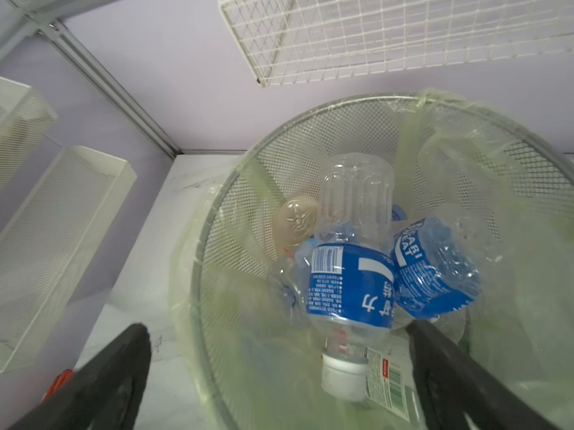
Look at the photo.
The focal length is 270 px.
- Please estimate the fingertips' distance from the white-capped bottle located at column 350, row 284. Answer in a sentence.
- I'd put it at 0.10 m.
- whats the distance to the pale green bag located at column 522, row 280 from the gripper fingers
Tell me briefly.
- About 0.18 m.
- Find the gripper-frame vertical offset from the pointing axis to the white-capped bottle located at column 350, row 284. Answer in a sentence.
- The TCP, moving up or down in the gripper frame to center on the white-capped bottle located at column 350, row 284, needs to go 0.05 m down.
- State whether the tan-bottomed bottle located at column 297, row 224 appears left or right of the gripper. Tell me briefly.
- Right, as far as I can tell.
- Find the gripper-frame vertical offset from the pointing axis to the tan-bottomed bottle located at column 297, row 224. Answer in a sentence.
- The up/down move of the end effector in its own frame that lines it up with the tan-bottomed bottle located at column 297, row 224 is 0.09 m down.
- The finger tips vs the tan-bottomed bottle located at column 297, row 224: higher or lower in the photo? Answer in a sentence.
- In the photo, the finger tips appear lower than the tan-bottomed bottle located at column 297, row 224.
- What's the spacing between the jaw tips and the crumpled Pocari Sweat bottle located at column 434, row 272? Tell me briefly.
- 0.15 m in a straight line.
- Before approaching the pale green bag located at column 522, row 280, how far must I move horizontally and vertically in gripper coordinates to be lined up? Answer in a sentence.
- To line the gripper up with the pale green bag located at column 522, row 280 in its own frame, it should move 0.16 m right and 0.05 m down.
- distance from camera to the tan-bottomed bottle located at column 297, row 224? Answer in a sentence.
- The tan-bottomed bottle located at column 297, row 224 sits about 0.31 m away.
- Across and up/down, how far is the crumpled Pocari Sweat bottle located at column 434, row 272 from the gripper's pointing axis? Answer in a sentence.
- Aligning the claw with the crumpled Pocari Sweat bottle located at column 434, row 272 in the tool frame takes 0.11 m right and 0.05 m down.
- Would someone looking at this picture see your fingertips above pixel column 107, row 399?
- Yes.
